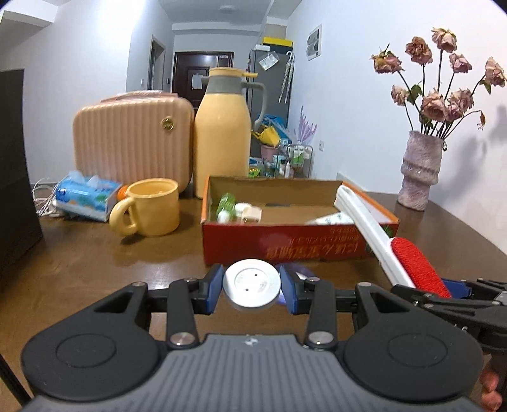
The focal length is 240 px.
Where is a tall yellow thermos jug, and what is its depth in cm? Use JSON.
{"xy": [222, 136], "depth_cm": 50.3}
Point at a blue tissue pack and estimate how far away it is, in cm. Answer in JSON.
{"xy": [86, 196], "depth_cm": 38.4}
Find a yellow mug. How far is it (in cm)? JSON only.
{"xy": [152, 208], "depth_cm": 36.8}
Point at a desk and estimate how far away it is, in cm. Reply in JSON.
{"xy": [89, 263], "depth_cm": 29.7}
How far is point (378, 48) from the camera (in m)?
0.98
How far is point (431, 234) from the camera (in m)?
0.47
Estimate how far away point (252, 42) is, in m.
3.79
